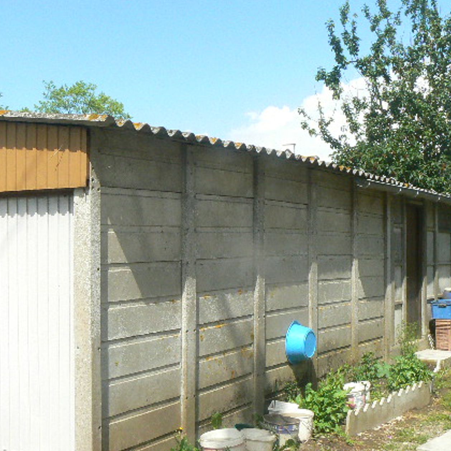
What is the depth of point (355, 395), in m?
8.086
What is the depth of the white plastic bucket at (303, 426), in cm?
703.9
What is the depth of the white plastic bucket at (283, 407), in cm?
744.5
